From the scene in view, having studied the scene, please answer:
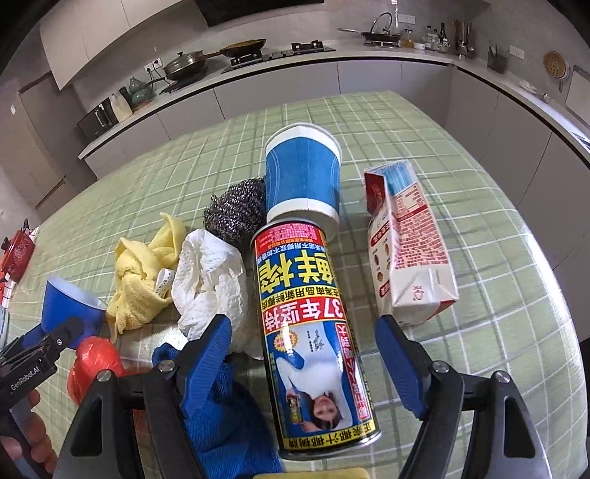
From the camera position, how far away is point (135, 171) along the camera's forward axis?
1.193 ft

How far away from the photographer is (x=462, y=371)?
103 millimetres

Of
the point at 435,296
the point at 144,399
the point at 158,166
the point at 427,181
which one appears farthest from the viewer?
the point at 158,166

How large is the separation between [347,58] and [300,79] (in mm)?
319

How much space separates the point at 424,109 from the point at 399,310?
1.763 metres

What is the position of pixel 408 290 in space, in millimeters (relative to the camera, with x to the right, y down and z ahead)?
(53, 23, 100)

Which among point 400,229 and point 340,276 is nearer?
point 400,229

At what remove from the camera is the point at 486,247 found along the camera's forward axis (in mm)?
149

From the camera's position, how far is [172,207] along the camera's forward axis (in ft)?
0.830

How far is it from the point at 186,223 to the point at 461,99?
5.834ft

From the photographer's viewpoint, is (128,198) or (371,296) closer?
(371,296)

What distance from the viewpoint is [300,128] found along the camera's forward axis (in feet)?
0.553

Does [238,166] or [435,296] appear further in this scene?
[238,166]

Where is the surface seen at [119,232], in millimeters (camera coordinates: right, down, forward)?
(-236, -14, 255)

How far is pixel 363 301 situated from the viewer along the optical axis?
147mm

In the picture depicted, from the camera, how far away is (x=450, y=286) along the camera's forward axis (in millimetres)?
95

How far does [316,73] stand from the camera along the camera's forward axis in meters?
1.131

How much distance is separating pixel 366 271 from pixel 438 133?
0.817 ft

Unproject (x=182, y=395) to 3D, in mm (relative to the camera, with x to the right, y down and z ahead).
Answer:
(-38, 50, 58)

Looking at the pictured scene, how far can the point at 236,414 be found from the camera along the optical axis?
0.317 ft

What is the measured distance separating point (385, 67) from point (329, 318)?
1.575 metres

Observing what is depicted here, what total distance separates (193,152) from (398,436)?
41.4 centimetres

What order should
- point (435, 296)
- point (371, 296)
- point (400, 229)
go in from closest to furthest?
point (435, 296) < point (400, 229) < point (371, 296)
